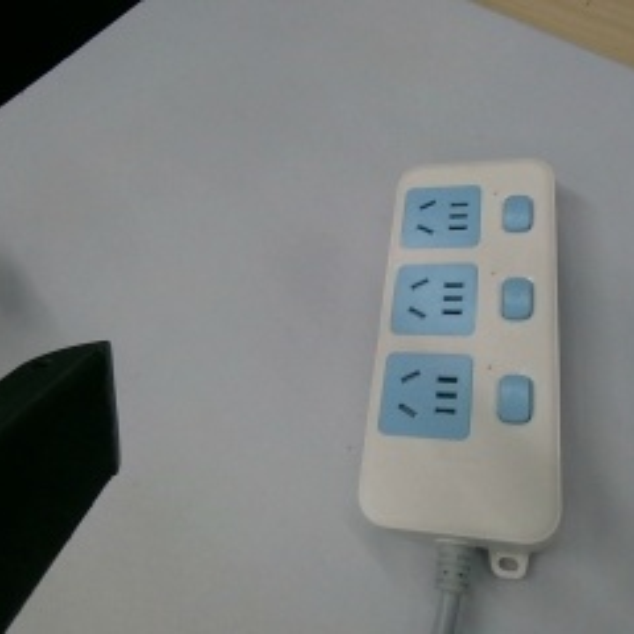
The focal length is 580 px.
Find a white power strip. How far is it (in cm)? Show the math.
Pixel: (463, 468)
Opposite edges: (373, 369), (558, 369)
Size in the image = 558 - 373 = 185 px
True size ≈ 7.0 cm
Distance = focal length × true size / size in the image = 580 × 7.0 / 185 = 21.9 cm
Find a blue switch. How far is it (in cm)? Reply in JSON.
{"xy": [513, 394], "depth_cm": 21.0}
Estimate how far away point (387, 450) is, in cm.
21.4
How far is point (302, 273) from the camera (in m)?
0.299
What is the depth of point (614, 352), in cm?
23.7
